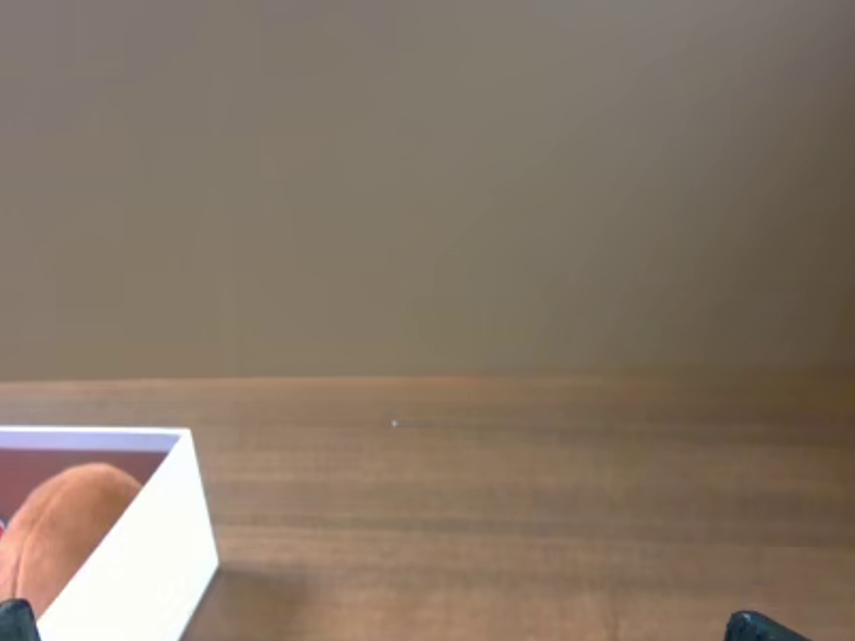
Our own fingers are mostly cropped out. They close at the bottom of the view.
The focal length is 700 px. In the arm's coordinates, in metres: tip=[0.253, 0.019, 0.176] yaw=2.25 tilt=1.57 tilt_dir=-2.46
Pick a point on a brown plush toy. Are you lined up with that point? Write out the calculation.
Brown plush toy: pixel (71, 509)
Spot straight below the gripper: below the picture
Error right in the picture ~ -0.152 m
Error up in the picture ~ 0.187 m
Picture right, in the arm's axes = (cos(yaw), sin(yaw)) = (cos(2.25), sin(2.25)) = (-0.628, 0.778)
Picture up, in the arm's axes = (-sin(yaw), cos(yaw)) = (-0.778, -0.628)
Move = error right * picture right + error up * picture up = -0.152 * (-0.628, 0.778) + 0.187 * (-0.778, -0.628) = (-0.050, -0.236) m
New position = tip + move = (0.253, 0.019) + (-0.050, -0.236) = (0.203, -0.217) m
Length of the move = sqrt((-0.050)**2 + (-0.236)**2) = 0.241 m
Lined up (within 0.02 m)? 0.241 >= 0.02, so no
